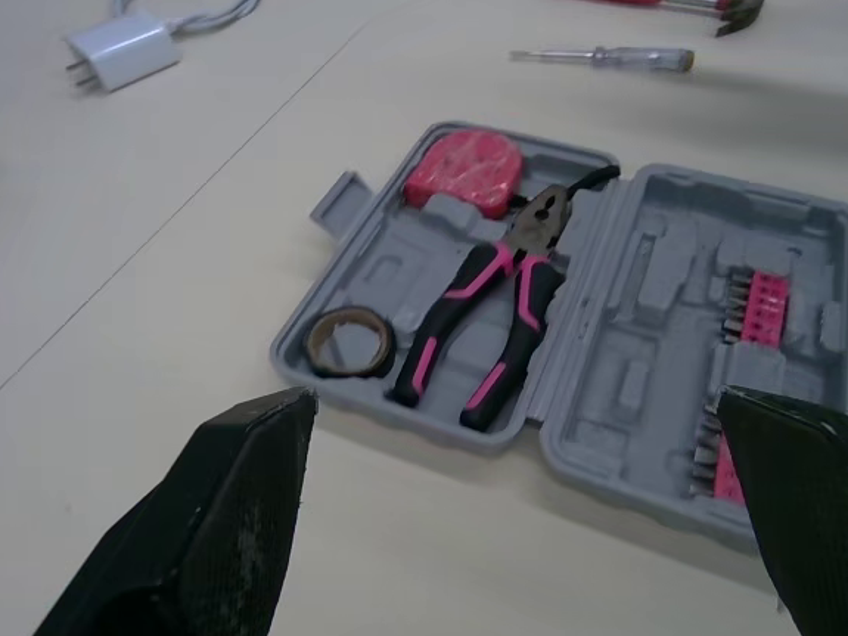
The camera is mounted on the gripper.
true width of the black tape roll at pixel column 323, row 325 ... 0.043 metres
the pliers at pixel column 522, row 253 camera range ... 0.294 metres
